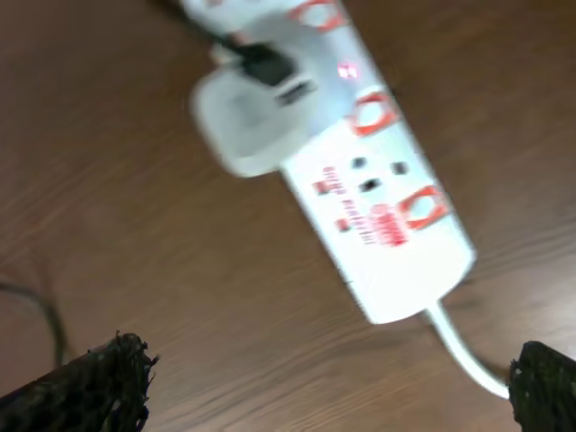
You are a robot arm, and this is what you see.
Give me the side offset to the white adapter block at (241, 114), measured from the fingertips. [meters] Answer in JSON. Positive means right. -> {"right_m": -0.041}
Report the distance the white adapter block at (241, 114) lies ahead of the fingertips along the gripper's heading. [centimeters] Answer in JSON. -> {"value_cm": 10.1}
